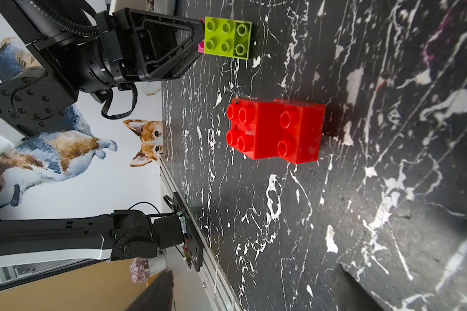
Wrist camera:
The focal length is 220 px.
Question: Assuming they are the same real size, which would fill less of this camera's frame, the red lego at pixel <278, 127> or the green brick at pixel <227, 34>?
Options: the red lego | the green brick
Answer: the green brick

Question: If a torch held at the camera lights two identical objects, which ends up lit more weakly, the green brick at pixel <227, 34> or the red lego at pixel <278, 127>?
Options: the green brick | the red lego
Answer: the green brick

